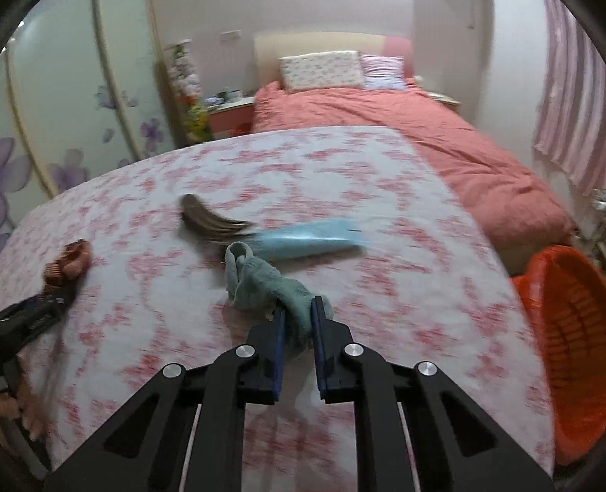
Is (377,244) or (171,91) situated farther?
(171,91)

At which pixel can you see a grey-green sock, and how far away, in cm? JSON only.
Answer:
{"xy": [261, 280], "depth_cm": 12.5}

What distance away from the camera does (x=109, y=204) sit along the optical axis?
0.285 meters

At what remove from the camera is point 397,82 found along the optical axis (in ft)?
5.270

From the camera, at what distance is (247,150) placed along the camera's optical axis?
0.335 metres

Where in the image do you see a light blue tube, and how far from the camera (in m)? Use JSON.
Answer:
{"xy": [308, 241], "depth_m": 0.185}

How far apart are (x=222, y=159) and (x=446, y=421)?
0.367 meters

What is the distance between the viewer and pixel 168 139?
1.719 m

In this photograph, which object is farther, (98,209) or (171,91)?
(171,91)

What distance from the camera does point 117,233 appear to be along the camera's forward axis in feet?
0.765

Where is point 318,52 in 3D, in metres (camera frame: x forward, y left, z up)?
(1.524, -0.138, 1.633)

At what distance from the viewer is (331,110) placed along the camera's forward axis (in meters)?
1.254

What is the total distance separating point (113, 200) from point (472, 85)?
3243 millimetres

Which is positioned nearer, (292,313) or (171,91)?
(292,313)

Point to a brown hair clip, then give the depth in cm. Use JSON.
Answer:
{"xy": [207, 222], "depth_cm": 20.2}

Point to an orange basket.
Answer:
[572, 326]

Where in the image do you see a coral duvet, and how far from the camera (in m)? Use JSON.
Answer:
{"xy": [416, 133], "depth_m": 0.993}

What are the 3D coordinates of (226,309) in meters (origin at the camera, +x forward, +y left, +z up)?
(0.162, 0.055, -0.046)

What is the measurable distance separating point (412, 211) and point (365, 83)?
195.7 centimetres

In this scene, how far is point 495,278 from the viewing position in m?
0.158

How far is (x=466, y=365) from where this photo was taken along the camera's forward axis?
0.383ft

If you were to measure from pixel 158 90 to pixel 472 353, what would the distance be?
2.356 metres
